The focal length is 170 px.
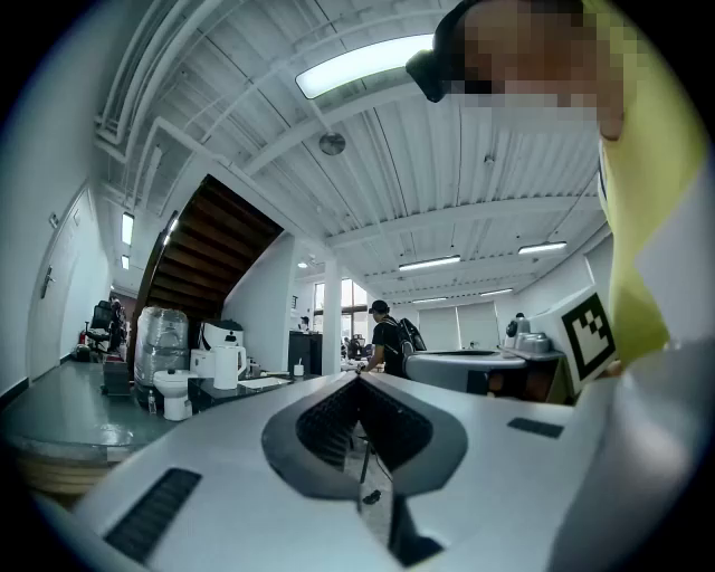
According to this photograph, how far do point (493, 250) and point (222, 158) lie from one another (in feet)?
15.69

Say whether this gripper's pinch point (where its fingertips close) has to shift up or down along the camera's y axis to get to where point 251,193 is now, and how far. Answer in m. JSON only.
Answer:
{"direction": "up", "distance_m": 1.098}

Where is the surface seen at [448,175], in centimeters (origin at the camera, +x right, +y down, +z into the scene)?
(110.3, -134.8, 166.2)

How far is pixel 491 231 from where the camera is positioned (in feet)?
8.37

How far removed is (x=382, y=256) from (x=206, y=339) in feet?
11.05

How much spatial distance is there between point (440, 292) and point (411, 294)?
0.88 meters

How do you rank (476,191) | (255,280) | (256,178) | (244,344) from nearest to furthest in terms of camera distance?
(256,178)
(476,191)
(244,344)
(255,280)

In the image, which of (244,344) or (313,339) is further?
(313,339)

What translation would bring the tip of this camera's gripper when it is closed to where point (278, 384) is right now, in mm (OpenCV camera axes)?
(-586, 668, 980)

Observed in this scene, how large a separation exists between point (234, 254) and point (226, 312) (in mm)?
1154

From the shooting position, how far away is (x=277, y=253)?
2449 mm

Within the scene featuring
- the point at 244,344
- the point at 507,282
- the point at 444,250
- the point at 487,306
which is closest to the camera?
the point at 244,344

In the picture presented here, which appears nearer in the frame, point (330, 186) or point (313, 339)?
point (330, 186)

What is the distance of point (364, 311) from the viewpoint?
4817mm

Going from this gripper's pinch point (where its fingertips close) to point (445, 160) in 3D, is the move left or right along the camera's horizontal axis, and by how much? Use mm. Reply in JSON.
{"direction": "right", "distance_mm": 965}

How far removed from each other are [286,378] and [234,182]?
200.8 centimetres

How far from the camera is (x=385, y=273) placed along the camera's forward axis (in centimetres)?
429.1

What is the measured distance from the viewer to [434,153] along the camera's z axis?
1.39 metres

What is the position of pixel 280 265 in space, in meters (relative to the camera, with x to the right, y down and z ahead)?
(-1.101, -0.330, 2.326)

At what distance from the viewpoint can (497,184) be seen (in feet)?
5.38

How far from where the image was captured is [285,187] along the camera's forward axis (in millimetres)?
1807

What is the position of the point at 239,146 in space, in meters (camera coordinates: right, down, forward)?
(-1.190, -1.440, 1.209)

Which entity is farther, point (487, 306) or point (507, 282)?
point (487, 306)

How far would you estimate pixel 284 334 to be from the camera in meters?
1.95

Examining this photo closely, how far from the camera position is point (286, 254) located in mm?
2344

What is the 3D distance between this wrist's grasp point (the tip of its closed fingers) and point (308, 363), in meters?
2.72

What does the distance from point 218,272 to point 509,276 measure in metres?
7.11
